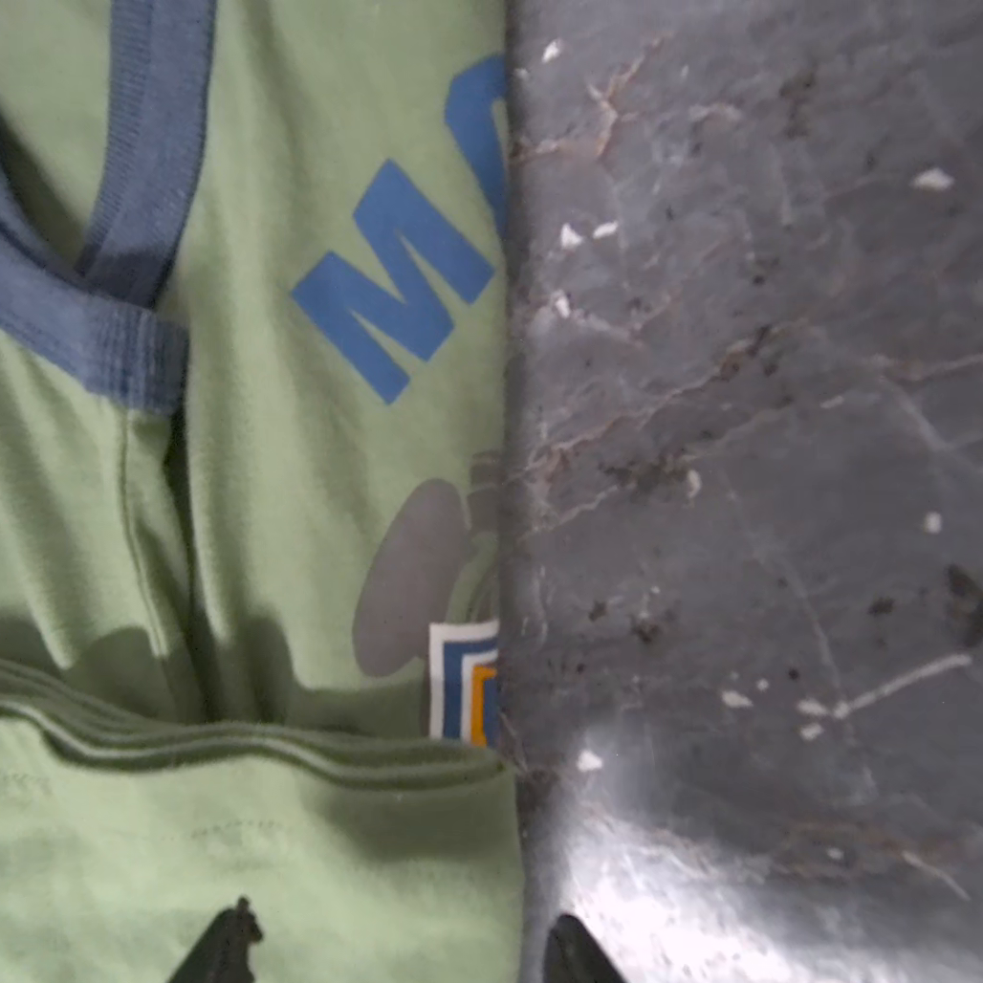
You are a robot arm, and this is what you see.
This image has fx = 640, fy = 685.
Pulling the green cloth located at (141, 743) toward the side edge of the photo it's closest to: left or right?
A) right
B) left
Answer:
B
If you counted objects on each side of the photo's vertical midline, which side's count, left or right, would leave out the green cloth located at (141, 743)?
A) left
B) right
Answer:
B
